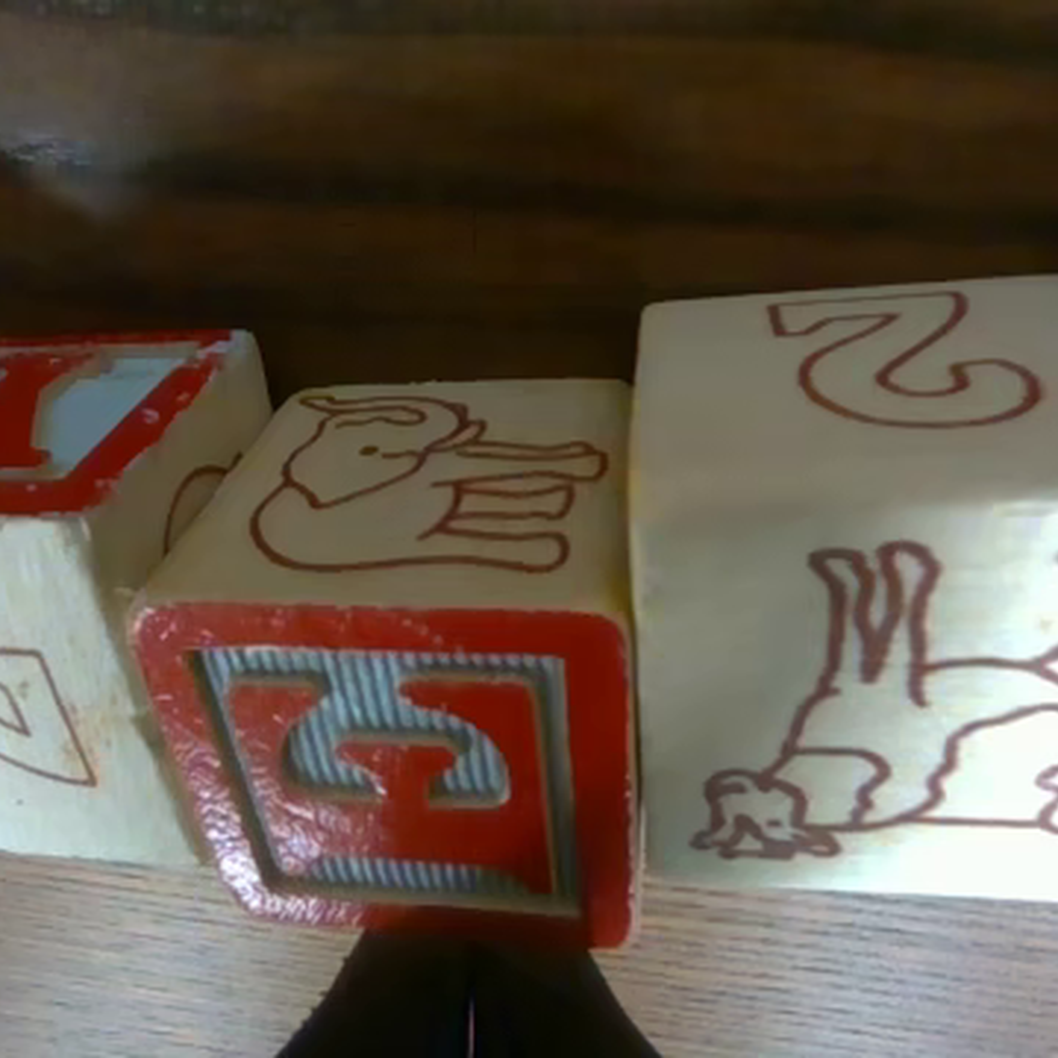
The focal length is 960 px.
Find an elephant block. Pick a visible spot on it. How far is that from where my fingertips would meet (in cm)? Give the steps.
Where the fingertips would meet: at (465, 877), depth: about 9.5 cm
Elephant block: at (380, 633), depth: about 5.3 cm
Forward = object depth - fingertip depth = 5.3 - 9.5 = -4.2 cm
Right of the fingertips: about -0.5 cm
Down from the fingertips: about -2.9 cm
Distance = sqrt(forward^2 + right^2 + down^2) = sqrt((-4.2)^2 + (-0.5)^2 + (-2.9)^2) = 5.1 cm
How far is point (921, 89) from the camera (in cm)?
6.1
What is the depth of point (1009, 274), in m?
0.066
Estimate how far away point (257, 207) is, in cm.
7.3
